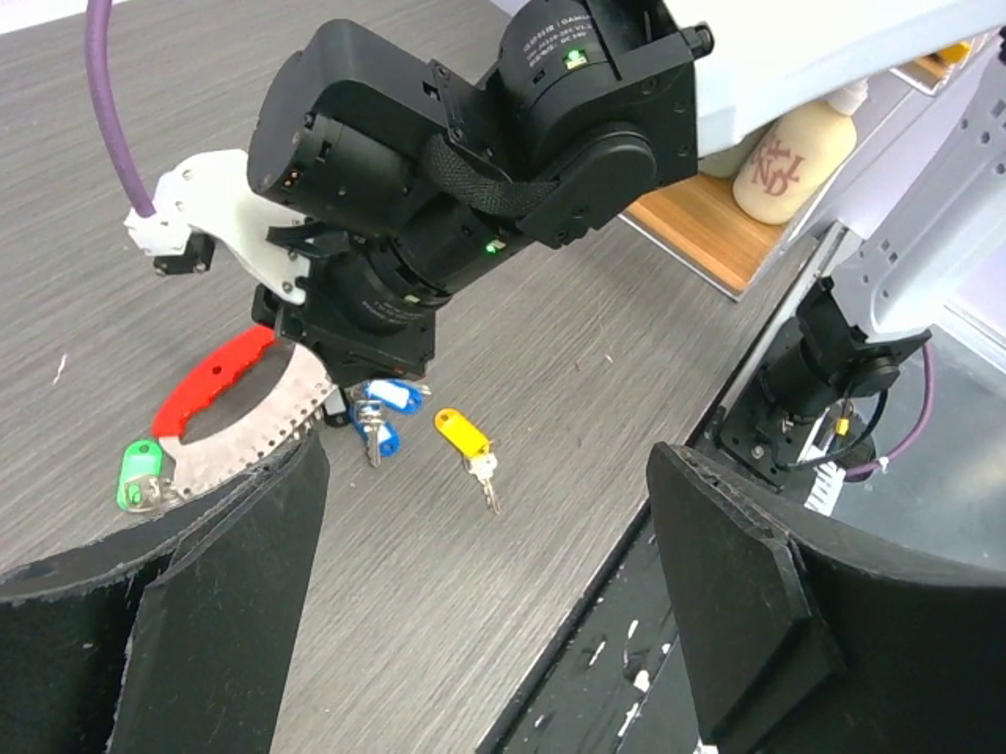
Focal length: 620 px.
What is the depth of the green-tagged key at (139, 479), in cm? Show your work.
True size ≈ 4.6 cm
Edges: (134, 509), (146, 439)
Apparent size = √((146 − 134)² + (509 − 439)²) = 71 px
Depth = focal length × true size / apparent size = 620 × 4.6 / 71 = 40.2 cm
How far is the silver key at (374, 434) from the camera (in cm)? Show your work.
True size ≈ 4.4 cm
Edges: (366, 401), (380, 459)
Apparent size = √((380 − 366)² + (459 − 401)²) = 60 px
Depth = focal length × true size / apparent size = 620 × 4.4 / 60 = 45.5 cm
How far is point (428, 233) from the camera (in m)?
0.266
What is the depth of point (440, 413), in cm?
47.7
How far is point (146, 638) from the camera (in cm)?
7.1
